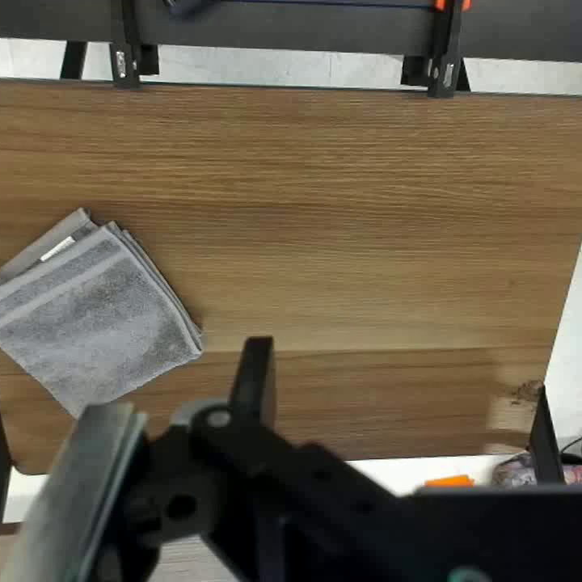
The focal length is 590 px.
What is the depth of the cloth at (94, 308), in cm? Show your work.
Physical span ≈ 17.5 cm
Edges: (10, 356), (159, 271)
Span in the image = sqrt((159 - 10)^2 + (356 - 271)^2) = 172 px
Depth = focal length * physical span / span in the image = 590 * 17.5 / 172 = 60.0 cm
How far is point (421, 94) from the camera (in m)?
0.549
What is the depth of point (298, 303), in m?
0.633
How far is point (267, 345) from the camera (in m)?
0.145
